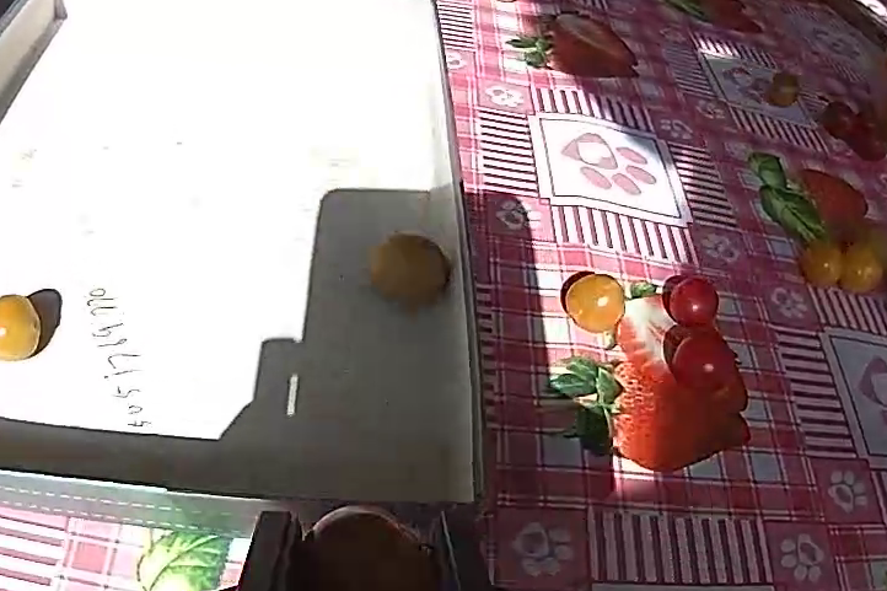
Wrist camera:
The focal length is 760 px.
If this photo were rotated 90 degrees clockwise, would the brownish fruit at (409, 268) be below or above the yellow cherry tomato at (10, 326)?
below
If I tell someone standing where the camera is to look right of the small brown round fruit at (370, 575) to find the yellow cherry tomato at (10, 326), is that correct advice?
no
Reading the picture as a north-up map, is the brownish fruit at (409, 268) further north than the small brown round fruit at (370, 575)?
yes
